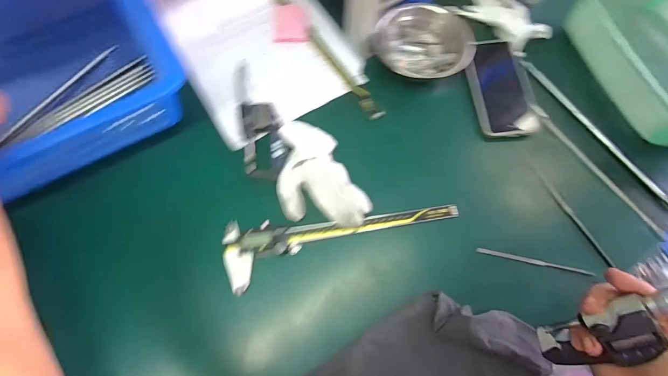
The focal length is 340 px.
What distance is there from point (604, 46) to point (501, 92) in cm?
13.5

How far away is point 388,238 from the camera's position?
1.800 feet

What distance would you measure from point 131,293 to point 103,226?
88 millimetres

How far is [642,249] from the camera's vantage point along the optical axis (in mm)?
425

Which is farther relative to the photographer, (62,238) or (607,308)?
(62,238)

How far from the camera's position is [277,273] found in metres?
0.51

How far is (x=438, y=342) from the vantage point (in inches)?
14.24

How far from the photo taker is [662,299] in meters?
0.25

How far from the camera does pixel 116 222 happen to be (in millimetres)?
423

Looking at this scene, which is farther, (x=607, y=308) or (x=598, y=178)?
(x=598, y=178)

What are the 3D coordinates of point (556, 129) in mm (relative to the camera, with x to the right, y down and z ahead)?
(313, -83, 482)

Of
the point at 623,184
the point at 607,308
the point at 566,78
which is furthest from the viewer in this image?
the point at 566,78

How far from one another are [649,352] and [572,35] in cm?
45.0

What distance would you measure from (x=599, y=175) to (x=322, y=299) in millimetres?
422

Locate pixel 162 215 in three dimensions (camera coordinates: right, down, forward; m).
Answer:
(-0.226, 0.037, 0.454)

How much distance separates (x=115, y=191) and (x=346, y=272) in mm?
337

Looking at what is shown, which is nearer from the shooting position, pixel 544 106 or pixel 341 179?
pixel 341 179

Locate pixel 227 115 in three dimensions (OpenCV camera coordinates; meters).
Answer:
(-0.145, -0.099, 0.465)

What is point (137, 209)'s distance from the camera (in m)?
0.44

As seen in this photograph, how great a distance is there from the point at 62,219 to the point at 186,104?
207 mm

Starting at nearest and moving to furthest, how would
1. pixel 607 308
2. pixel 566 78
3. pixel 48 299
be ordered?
pixel 607 308 < pixel 48 299 < pixel 566 78

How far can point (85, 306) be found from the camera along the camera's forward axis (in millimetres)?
377

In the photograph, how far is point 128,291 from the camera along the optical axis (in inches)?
16.06
